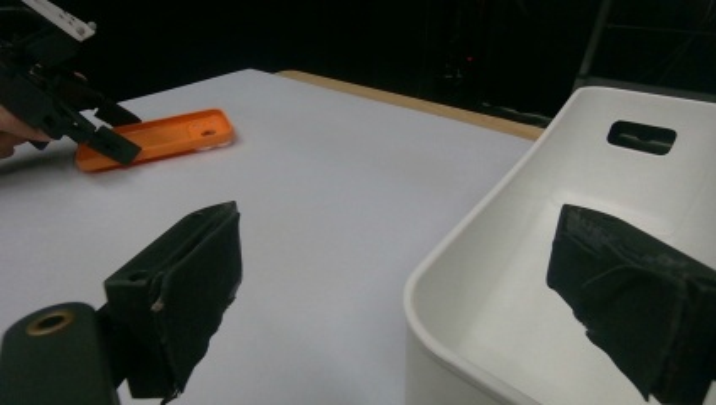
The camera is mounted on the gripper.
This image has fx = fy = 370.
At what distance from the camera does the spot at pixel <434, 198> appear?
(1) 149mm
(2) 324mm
2
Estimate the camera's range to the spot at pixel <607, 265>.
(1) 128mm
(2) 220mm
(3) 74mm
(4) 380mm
3
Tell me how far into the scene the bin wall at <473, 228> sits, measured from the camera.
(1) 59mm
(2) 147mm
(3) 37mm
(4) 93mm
2
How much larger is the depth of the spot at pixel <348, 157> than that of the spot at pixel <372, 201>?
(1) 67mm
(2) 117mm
1
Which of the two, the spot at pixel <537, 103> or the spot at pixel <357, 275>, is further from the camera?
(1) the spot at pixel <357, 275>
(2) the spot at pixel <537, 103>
2
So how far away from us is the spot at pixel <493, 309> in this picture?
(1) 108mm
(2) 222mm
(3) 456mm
2
